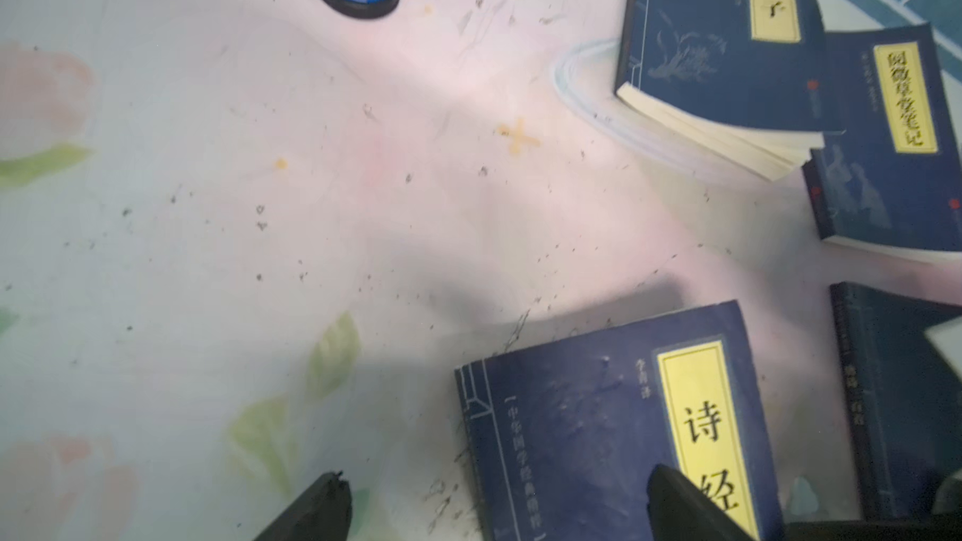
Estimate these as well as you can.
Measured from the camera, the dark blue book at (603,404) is 5.5 inches away.
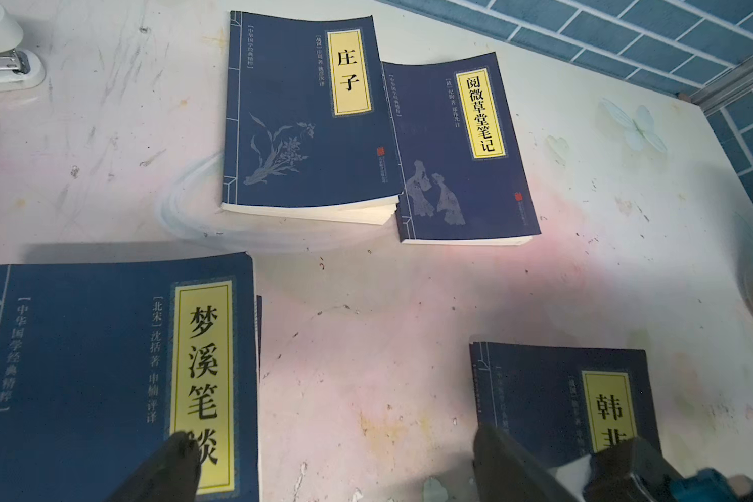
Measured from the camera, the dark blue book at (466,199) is 12.0 inches away.
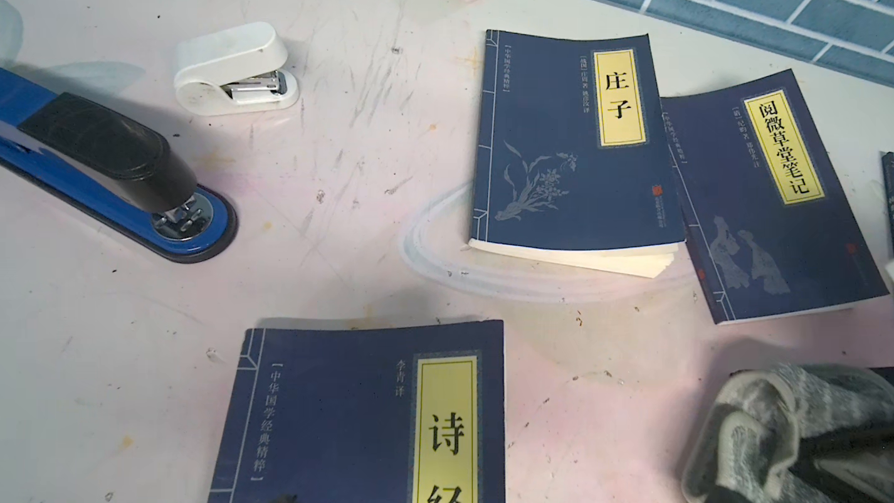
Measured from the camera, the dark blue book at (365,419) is 7.7 inches away.
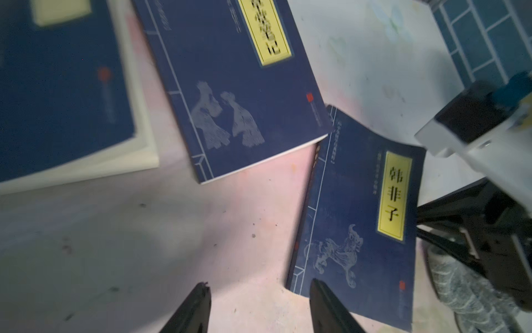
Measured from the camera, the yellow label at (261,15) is 6.7 inches away.
